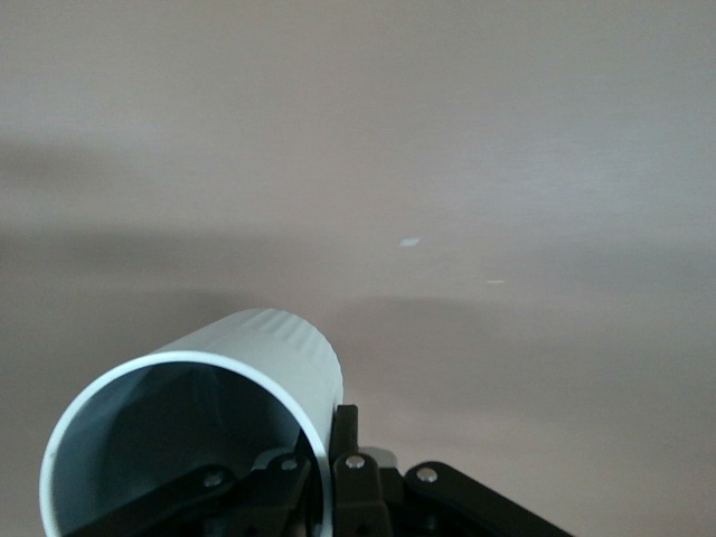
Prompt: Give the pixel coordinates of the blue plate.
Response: I don't see the blue plate anywhere in the frame.

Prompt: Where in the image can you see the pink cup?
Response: I can't spot any pink cup.

Prompt: The spot at pixel (422, 188) is how far from the camera?
Response: 12 inches, roughly.

Prompt: Where in the image do you see the cup, and how far from the camera (in inches)?
Response: (242, 364), 5 inches

